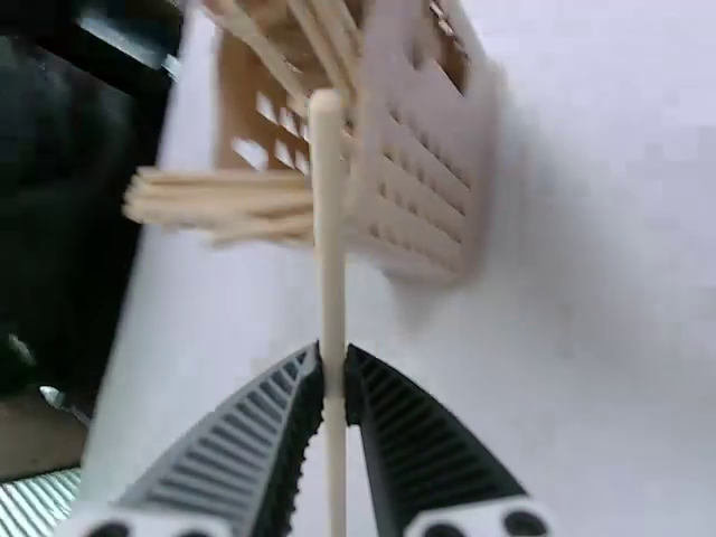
lens-to-point (651, 435) distance = 10 inches
distance from camera to the basket located at (421, 180) = 9 inches
real distance point (693, 373) to the basket located at (421, 180) = 6 inches
point (515, 254) or point (693, 373) nearer camera = point (693, 373)
farther-by point (515, 118) vs point (668, 454) = 2 inches
dist point (515, 254) to point (651, 435) = 4 inches
point (676, 96) depth = 10 inches
